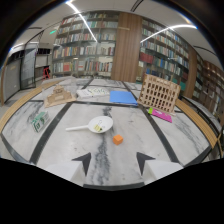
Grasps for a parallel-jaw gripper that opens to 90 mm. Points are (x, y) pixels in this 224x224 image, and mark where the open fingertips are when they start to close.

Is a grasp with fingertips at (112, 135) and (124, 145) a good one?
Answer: Yes

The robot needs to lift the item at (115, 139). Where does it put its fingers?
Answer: [[111, 139], [123, 142]]

